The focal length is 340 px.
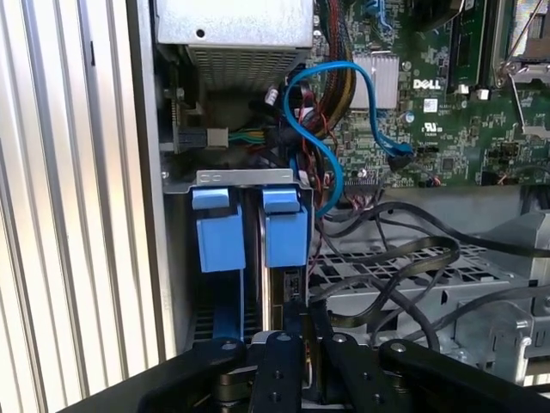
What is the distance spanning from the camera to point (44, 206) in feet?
0.91

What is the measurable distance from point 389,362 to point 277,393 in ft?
0.13

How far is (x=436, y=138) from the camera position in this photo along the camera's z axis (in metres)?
0.31

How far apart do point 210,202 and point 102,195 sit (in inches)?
6.96

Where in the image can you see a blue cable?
(323, 146)

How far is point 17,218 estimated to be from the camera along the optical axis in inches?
10.86

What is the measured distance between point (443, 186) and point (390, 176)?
0.06 m

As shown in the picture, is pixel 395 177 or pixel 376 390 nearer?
pixel 376 390

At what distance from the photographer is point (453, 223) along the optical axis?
34.7 cm

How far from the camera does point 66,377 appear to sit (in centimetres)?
30.4

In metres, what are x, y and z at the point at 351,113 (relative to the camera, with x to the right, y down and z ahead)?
(0.066, -0.085, 0.294)

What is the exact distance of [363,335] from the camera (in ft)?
0.80

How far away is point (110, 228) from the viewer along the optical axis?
0.953ft

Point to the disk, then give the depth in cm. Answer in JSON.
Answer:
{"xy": [279, 285], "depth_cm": 17.4}

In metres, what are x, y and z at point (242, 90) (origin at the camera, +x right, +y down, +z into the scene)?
(-0.024, -0.092, 0.260)

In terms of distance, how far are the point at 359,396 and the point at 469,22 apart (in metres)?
0.31

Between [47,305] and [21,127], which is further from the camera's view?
[47,305]

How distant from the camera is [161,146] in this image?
0.490 feet

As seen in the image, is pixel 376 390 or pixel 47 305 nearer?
pixel 376 390
